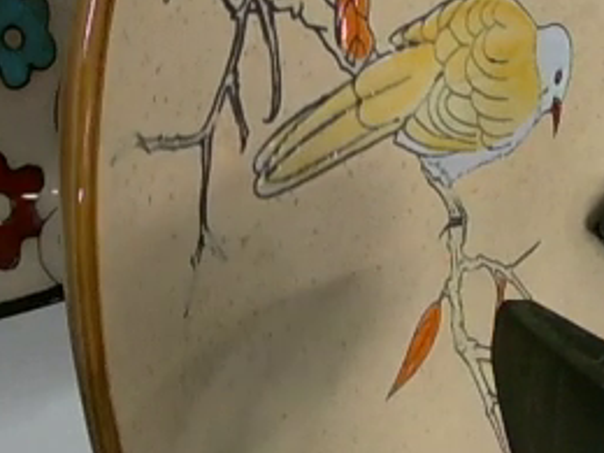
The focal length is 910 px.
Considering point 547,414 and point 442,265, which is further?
point 442,265

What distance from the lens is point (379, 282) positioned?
17.0cm

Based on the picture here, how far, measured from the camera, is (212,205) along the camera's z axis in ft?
0.419

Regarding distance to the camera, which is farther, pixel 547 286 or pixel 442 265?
pixel 547 286

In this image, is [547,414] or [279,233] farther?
[279,233]

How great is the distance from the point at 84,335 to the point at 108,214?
1.5cm

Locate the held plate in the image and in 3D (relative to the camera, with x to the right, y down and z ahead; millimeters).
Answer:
[307, 268], at (1, 7, 152)

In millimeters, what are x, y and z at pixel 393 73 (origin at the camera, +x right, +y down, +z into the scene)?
(16, -27, 161)

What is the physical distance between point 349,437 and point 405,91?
6.4 centimetres

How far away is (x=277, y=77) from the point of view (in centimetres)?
13.6

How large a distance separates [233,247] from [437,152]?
0.059 metres

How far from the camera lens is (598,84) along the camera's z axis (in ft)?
0.696

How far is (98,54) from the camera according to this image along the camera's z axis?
10.1cm

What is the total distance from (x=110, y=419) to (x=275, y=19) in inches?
2.40

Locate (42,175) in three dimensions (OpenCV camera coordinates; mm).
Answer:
(-89, -18, 309)

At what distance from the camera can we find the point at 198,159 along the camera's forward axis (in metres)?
0.123

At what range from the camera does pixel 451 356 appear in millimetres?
193

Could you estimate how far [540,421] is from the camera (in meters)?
0.125
